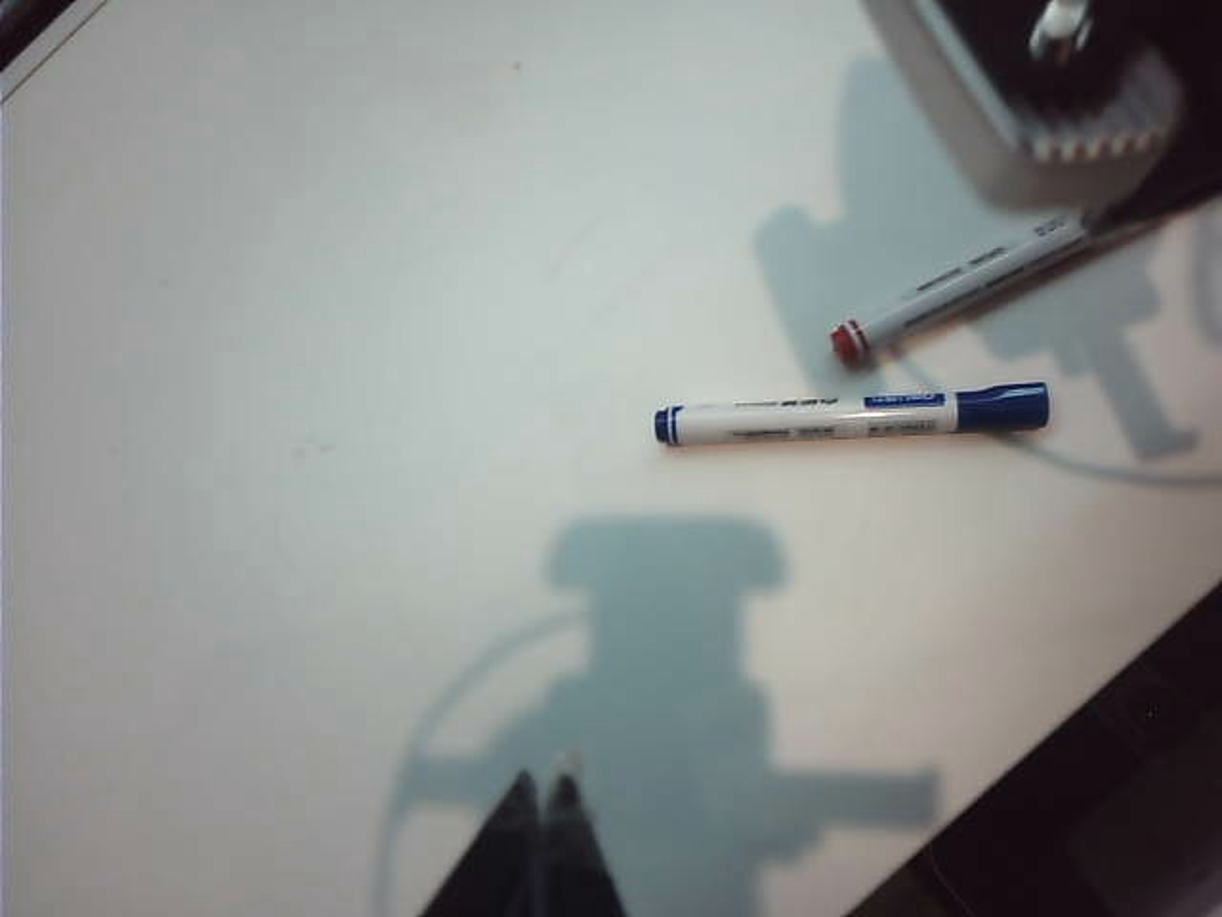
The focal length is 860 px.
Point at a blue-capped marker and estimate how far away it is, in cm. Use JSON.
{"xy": [999, 409], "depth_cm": 31.6}
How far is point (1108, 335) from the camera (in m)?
0.326
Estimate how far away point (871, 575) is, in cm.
32.8
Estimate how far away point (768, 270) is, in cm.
35.7
